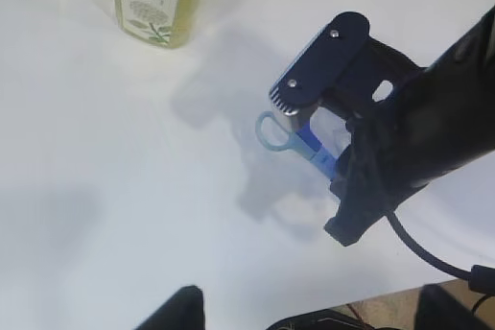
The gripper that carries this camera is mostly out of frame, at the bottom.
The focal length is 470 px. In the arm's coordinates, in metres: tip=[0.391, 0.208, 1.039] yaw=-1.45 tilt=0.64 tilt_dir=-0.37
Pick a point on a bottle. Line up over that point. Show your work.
Bottle: pixel (155, 8)
Going straight down, the gripper lands at: (191, 293)
Offset right in the picture ≈ -0.043 m
Offset up in the picture ≈ 0.207 m
Picture right, in the arm's axes = (cos(yaw), sin(yaw)) = (cos(-1.45), sin(-1.45)) = (0.121, -0.993)
Picture up, in the arm's axes = (-sin(yaw), cos(yaw)) = (0.993, 0.121)
Move = offset right × picture right + offset up × picture up = -0.043 × (0.121, -0.993) + 0.207 × (0.993, 0.121) = (0.200, 0.068) m
Goal = tip + move = (0.391, 0.208) + (0.200, 0.068) = (0.591, 0.276) m
Length of the move = √(0.200² + 0.068²) = 0.211 m
Lined up already (within 0.02 m)? 0.211 ≥ 0.02, so no
